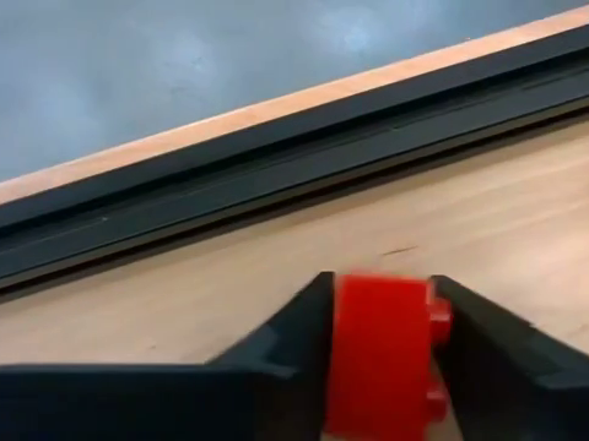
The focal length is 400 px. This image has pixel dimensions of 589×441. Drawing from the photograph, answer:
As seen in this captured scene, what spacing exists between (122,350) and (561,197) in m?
0.127

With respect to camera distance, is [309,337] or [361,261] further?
[361,261]

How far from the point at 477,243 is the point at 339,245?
3.7cm

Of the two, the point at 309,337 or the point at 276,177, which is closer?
the point at 309,337

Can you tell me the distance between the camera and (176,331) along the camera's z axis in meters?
0.111

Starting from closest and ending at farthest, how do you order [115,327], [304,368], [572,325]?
[304,368], [572,325], [115,327]

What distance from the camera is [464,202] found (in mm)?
105

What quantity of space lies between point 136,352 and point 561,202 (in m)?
0.122

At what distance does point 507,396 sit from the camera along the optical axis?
0.199 ft

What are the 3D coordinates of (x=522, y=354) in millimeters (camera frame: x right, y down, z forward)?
(36, 21, 59)

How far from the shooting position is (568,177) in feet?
0.332

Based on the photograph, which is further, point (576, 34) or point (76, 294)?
point (76, 294)

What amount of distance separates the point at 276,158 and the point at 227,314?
0.146ft

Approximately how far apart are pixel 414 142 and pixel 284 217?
0.135ft

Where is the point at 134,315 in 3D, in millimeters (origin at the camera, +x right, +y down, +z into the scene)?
(-44, 26, 114)

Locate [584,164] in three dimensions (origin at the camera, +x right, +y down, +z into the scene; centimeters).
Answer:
(8.0, -1.5, 10.1)

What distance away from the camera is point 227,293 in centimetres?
11.1

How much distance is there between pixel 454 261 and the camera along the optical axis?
0.102m

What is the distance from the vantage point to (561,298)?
95mm

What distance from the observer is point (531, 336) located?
65mm

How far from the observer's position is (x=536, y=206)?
0.332ft

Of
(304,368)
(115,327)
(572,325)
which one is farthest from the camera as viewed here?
(115,327)

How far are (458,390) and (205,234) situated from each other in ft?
0.252
